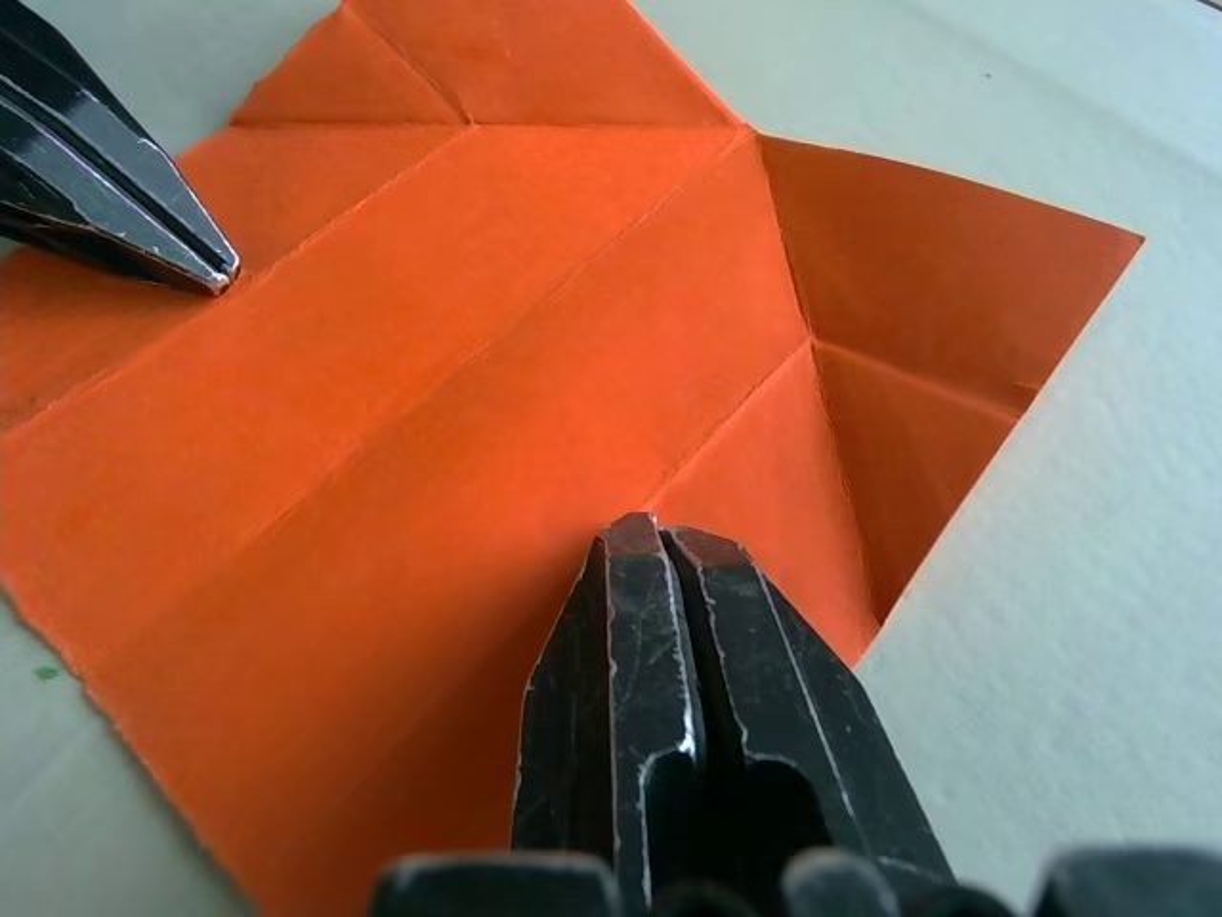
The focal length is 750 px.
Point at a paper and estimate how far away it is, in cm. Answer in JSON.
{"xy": [541, 304], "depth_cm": 12.6}
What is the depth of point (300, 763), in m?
0.09
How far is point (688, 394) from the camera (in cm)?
11.9
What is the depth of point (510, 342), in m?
0.12
